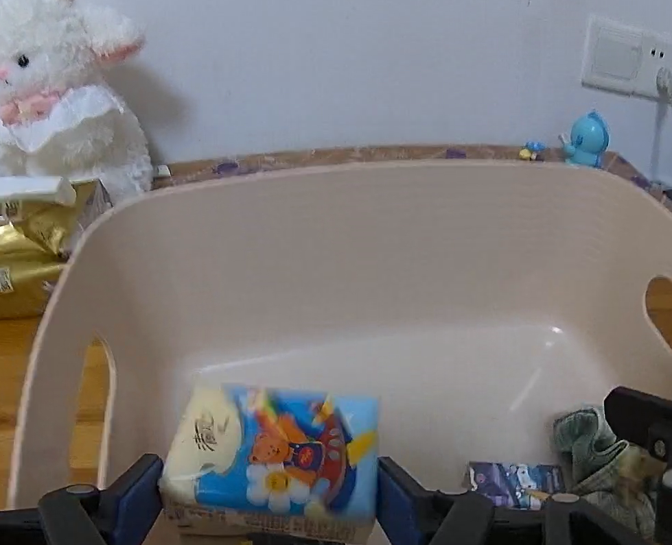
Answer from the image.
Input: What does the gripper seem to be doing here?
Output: It seems to be moving a colourful pack into or out of a tub.
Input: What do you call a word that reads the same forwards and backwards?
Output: A palindrome
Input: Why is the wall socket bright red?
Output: It isn't red; it's white.
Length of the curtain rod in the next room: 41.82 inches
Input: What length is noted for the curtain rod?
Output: The curtain rod's noted length is 41.82 inches.
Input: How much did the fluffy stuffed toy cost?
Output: The photo gives no way to tell what the stuffed toy cost.
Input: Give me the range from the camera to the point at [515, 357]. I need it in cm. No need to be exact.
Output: 31 cm
